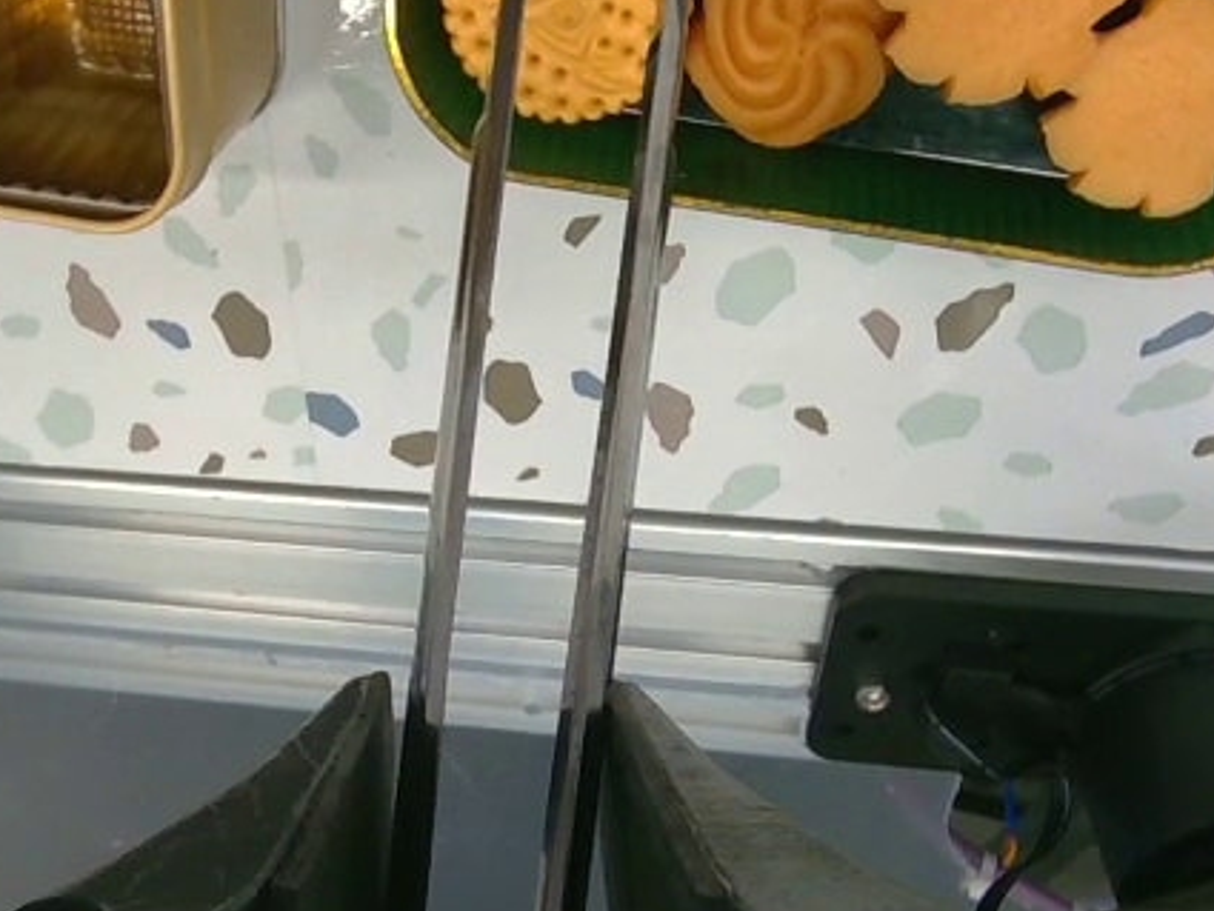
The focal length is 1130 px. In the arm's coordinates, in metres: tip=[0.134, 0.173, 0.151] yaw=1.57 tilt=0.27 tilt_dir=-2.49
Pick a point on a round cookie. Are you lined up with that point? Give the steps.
Round cookie: pixel (592, 12)
Spot straight below the gripper: (603, 267)
Gap right in the image ~ -0.003 m
Gap up in the image ~ 0.059 m
Image right, in the arm's axes = (cos(yaw), sin(yaw)) = (cos(1.57), sin(1.57)) = (0.001, 1.000)
Image up, in the arm's axes = (-sin(yaw), cos(yaw)) = (-1.000, 0.001)
Move = gap right * image right + gap up * image up = -0.003 * (0.001, 1.000) + 0.059 * (-1.000, 0.001) = (-0.059, -0.003) m
Target = tip + move = (0.134, 0.173) + (-0.059, -0.003) = (0.075, 0.170) m
Distance to move = sqrt((-0.059)**2 + (-0.003)**2) = 0.059 m
Lined up (within 0.02 m)? 0.059 >= 0.02, so no
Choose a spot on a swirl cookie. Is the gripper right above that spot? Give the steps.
Swirl cookie: pixel (784, 47)
Spot straight below the gripper: (603, 267)
Gap right in the image ~ 0.033 m
Gap up in the image ~ 0.055 m
Image right, in the arm's axes = (cos(yaw), sin(yaw)) = (cos(1.57), sin(1.57)) = (0.001, 1.000)
Image up, in the arm's axes = (-sin(yaw), cos(yaw)) = (-1.000, 0.001)
Move = gap right * image right + gap up * image up = 0.033 * (0.001, 1.000) + 0.055 * (-1.000, 0.001) = (-0.055, 0.033) m
Target = tip + move = (0.134, 0.173) + (-0.055, 0.033) = (0.079, 0.206) m
Distance to move = sqrt((-0.055)**2 + 0.033**2) = 0.064 m
Lined up (within 0.02 m)? 0.064 >= 0.02, so no
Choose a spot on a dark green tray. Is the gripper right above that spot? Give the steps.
Dark green tray: pixel (969, 195)
Spot straight below the gripper: (603, 267)
Gap right in the image ~ 0.075 m
Gap up in the image ~ 0.026 m
Image right, in the arm's axes = (cos(yaw), sin(yaw)) = (cos(1.57), sin(1.57)) = (0.001, 1.000)
Image up, in the arm's axes = (-sin(yaw), cos(yaw)) = (-1.000, 0.001)
Move = gap right * image right + gap up * image up = 0.075 * (0.001, 1.000) + 0.026 * (-1.000, 0.001) = (-0.026, 0.075) m
Target = tip + move = (0.134, 0.173) + (-0.026, 0.075) = (0.108, 0.248) m
Distance to move = sqrt((-0.026)**2 + 0.075**2) = 0.079 m
Lined up (within 0.02 m)? 0.079 >= 0.02, so no
